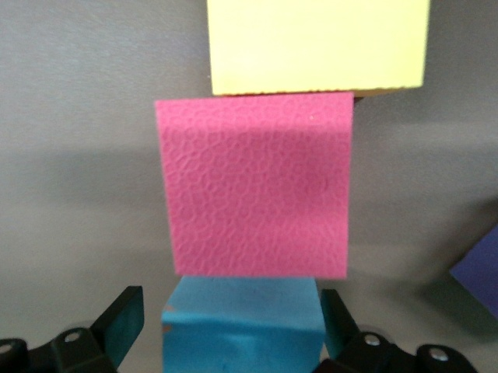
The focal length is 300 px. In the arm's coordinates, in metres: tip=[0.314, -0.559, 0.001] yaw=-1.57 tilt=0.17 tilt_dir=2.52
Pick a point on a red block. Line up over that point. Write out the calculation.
Red block: at (253, 186)
Spot straight below the gripper: (234, 295)
Gap right in the image ≈ 0.018 m
Gap up in the image ≈ 0.077 m
Image right, in the arm's axes = (cos(yaw), sin(yaw)) = (cos(-1.57), sin(-1.57)) = (0.001, -1.000)
Image up, in the arm's axes = (-sin(yaw), cos(yaw)) = (1.000, 0.001)
Move = gap right × image right + gap up × image up = 0.018 × (0.001, -1.000) + 0.077 × (1.000, 0.001) = (0.077, -0.018) m
Target = tip + move = (0.314, -0.559) + (0.077, -0.018) = (0.391, -0.577) m
Distance to move = √(0.077² + (-0.018)²) = 0.079 m
Lined up before moving (within 0.02 m)? 0.079 ≥ 0.02, so no
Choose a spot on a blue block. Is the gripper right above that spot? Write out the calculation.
Blue block: at (241, 326)
Spot straight below the gripper: (234, 295)
Gap right in the image ≈ 0.012 m
Gap up in the image ≈ 0.024 m (measured parallel to the ground, though from here the point appears below the landing spot)
Image right, in the arm's axes = (cos(yaw), sin(yaw)) = (cos(-1.57), sin(-1.57)) = (0.001, -1.000)
Image up, in the arm's axes = (-sin(yaw), cos(yaw)) = (1.000, 0.001)
Move = gap right × image right + gap up × image up = 0.012 × (0.001, -1.000) + 0.024 × (1.000, 0.001) = (0.024, -0.012) m
Target = tip + move = (0.314, -0.559) + (0.024, -0.012) = (0.338, -0.571) m
Distance to move = √(0.024² + (-0.012)²) = 0.027 m
Lined up (within 0.02 m)? 0.027 ≥ 0.02, so no
